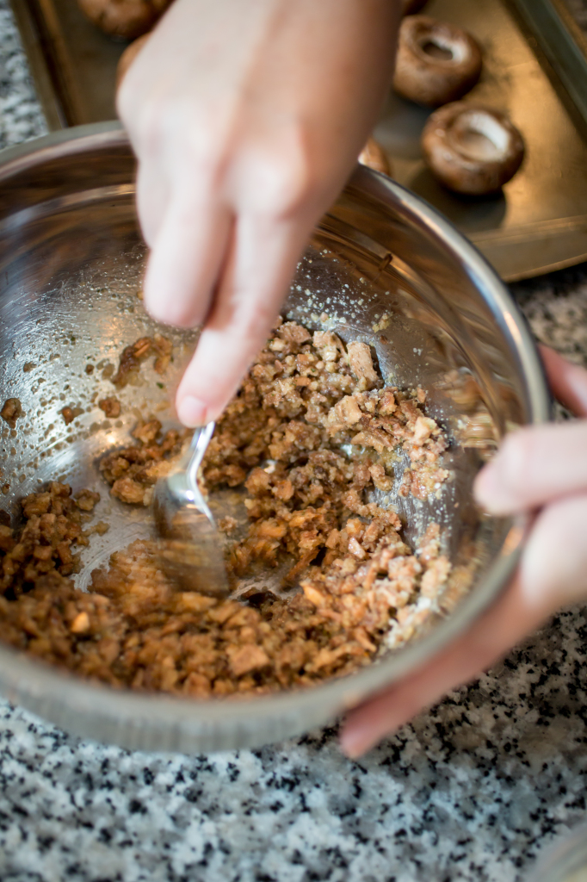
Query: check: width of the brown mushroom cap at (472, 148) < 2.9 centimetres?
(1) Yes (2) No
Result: 2
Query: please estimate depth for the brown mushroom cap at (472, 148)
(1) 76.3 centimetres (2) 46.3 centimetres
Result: 2
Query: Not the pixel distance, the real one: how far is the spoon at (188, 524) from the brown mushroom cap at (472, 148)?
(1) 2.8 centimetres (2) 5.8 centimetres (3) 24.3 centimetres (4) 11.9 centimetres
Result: 3
